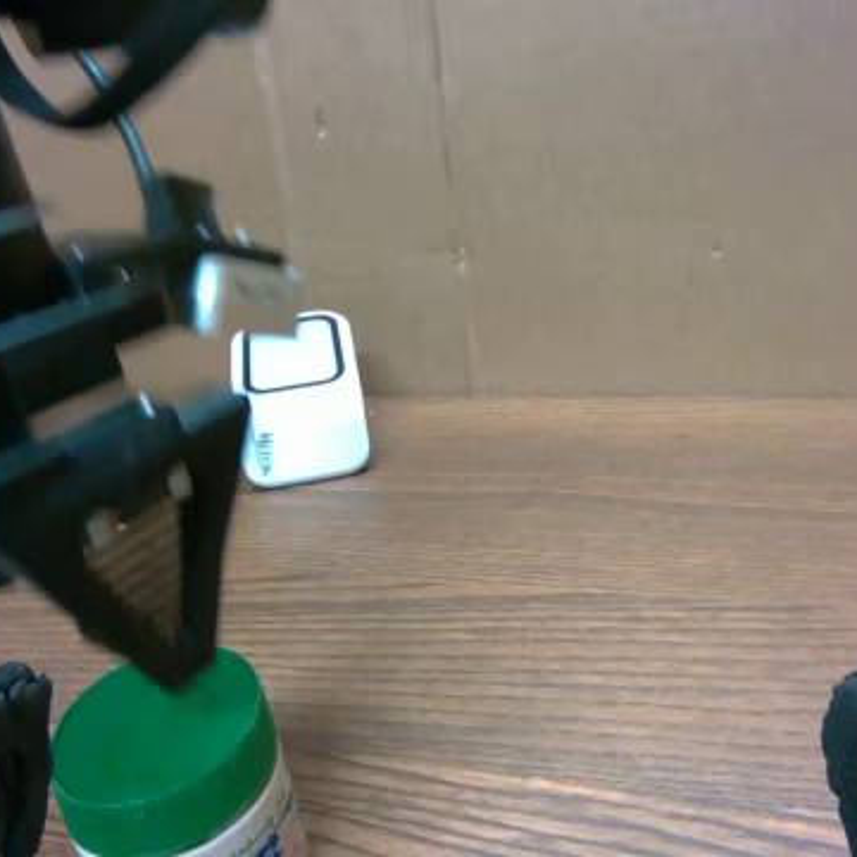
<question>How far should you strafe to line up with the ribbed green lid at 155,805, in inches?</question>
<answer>3.1in left</answer>
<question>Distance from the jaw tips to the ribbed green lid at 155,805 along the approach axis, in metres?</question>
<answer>0.067m</answer>
